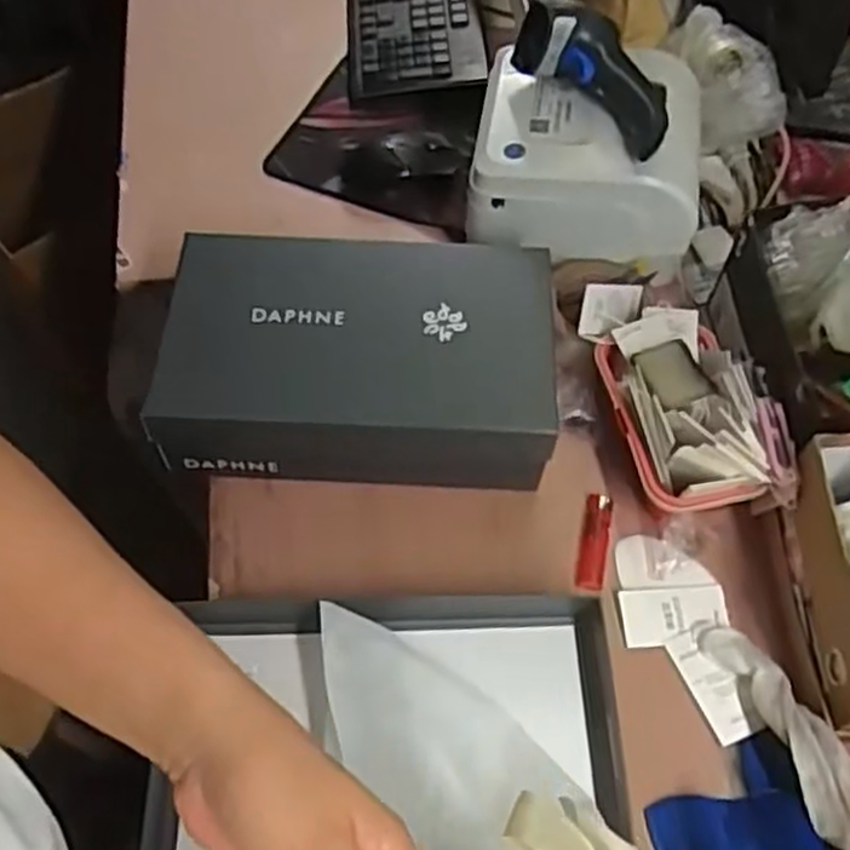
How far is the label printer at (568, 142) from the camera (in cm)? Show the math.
Endpoints: (473, 154), (699, 154)
Physical size ≈ 19.9 cm
Apparent size = 699 - 473 = 226 px
Focal length ≈ 880 px
Depth = focal length × physical size / apparent size = 880 × 19.9 / 226 = 77.5 cm
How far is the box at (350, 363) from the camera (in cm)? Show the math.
Endpoints: (157, 353), (554, 369)
Physical size ≈ 31.9 cm
Apparent size = √((554 - 157)² + (369 - 353)²) = 397 px
Depth = focal length × physical size / apparent size = 880 × 31.9 / 397 = 70.7 cm
